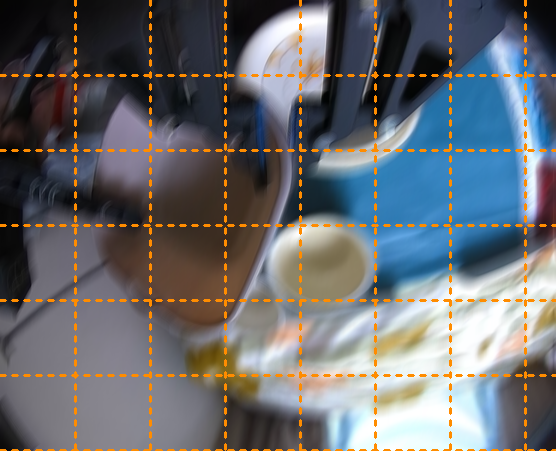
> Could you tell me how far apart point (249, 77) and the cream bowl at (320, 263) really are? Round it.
That's roughly 9in.
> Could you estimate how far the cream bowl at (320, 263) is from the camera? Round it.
It's 11in away.
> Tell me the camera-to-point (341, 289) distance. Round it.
Roughly 10in from the viewpoint.
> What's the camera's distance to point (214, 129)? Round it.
Somewhere near 3in.
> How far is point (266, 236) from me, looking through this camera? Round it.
Around 4in.
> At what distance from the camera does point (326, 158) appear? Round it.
8in or so.
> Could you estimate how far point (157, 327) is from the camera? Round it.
That's 32in.
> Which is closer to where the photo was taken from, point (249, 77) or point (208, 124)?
Point (208, 124) is closer to the camera.
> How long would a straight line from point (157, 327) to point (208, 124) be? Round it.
Looks like 40in.
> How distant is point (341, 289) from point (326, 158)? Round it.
Around 6in.
